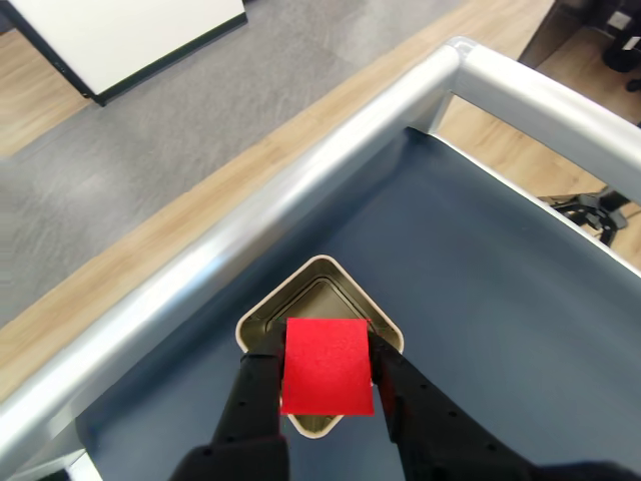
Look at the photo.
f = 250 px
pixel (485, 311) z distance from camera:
23.5 centimeters
